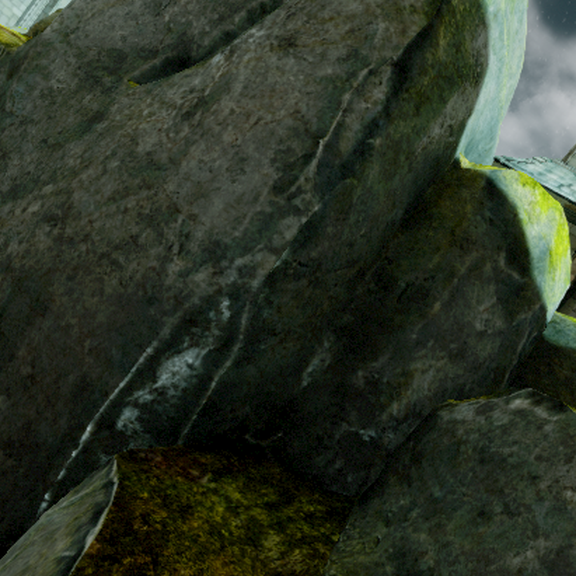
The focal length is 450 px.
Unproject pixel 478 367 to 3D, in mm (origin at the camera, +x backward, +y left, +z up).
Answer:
(-1979, -895, -376)

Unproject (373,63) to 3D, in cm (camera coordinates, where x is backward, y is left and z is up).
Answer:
(-178, -34, 86)

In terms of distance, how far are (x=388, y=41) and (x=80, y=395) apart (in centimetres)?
182

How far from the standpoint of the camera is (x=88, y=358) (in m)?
1.81

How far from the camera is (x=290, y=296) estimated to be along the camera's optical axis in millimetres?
1793

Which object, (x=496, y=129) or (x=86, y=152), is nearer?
(x=86, y=152)

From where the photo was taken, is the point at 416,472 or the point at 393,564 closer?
the point at 393,564

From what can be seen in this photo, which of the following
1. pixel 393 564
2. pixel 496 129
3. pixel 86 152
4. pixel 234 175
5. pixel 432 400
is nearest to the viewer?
pixel 393 564

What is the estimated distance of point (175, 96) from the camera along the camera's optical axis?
2.08m

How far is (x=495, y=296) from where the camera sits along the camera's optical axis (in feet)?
6.65

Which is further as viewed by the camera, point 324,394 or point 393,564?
point 324,394

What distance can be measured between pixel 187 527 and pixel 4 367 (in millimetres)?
1211

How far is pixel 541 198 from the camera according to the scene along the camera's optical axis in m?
2.32

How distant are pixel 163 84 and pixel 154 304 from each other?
3.51ft

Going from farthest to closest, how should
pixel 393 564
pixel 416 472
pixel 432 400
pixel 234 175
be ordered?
pixel 432 400, pixel 234 175, pixel 416 472, pixel 393 564

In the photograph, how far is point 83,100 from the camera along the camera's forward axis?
2.33 meters

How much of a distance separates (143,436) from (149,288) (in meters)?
0.58

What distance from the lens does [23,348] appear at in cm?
196

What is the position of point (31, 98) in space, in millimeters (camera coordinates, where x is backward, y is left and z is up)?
(-2481, 1240, 919)

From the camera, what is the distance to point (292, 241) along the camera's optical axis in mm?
1693

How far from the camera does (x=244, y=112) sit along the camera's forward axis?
187cm

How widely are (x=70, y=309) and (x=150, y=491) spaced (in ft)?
2.93

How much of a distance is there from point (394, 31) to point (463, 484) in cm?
172
